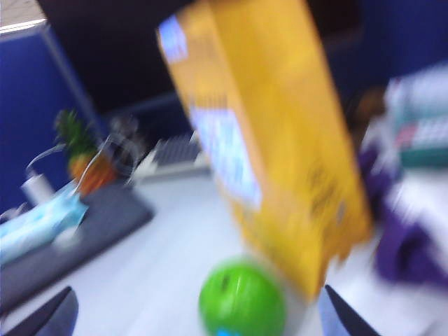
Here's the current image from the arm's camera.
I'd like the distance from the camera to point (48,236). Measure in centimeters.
63.0
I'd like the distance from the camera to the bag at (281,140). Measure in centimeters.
27.3
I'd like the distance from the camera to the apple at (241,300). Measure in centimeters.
27.7
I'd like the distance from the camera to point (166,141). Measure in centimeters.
92.5
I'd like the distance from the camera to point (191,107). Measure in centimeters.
34.6
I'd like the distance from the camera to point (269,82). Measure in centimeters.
26.3
